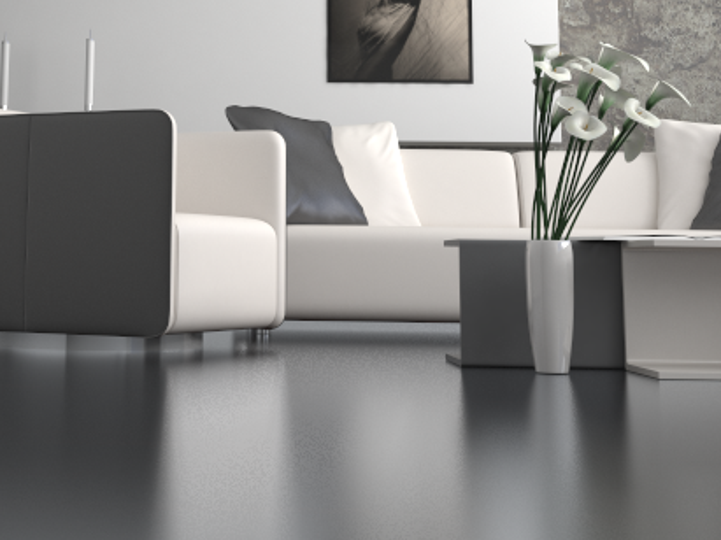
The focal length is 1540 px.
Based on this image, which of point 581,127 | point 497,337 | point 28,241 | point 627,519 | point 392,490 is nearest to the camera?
point 627,519

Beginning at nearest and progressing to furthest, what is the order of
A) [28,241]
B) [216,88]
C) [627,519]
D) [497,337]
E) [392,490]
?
[627,519] → [392,490] → [497,337] → [28,241] → [216,88]

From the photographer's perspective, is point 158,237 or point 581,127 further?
point 158,237

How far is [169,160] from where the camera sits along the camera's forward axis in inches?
164

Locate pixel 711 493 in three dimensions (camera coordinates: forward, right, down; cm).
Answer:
(186, 39, 24)

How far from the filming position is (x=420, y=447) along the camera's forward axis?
2.23 m

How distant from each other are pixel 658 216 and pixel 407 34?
2.26 meters

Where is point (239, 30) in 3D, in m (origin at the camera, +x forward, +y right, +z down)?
(7.91, -0.62, -1.22)

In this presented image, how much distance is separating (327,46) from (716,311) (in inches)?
167

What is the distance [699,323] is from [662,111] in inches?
176

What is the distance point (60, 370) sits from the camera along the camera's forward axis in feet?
11.7

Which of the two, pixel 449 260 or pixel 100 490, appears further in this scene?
pixel 449 260

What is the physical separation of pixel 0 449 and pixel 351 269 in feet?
11.3

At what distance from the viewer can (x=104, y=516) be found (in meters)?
1.57

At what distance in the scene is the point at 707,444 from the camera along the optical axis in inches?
93.4

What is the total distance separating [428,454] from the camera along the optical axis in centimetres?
215

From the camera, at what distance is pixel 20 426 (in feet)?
7.74

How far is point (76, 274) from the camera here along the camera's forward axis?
4.27 m

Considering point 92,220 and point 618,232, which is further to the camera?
point 618,232

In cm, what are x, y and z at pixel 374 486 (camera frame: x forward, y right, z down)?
(184, 1, 24)

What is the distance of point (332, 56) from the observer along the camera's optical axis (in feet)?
26.0

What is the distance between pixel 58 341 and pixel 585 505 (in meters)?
2.84

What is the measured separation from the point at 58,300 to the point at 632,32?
4.80m
